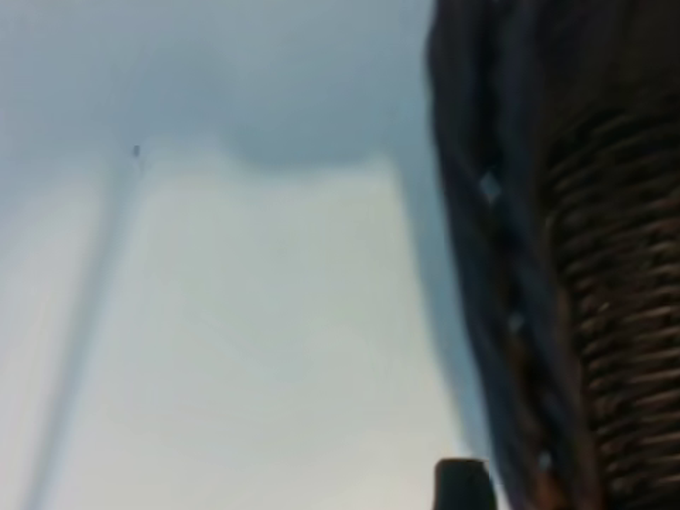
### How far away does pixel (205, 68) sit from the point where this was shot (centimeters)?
16.8cm

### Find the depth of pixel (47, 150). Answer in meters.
0.171m

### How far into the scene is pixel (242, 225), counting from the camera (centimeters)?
17.2cm

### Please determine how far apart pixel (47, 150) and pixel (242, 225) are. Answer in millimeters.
48mm

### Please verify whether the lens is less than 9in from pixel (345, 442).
yes

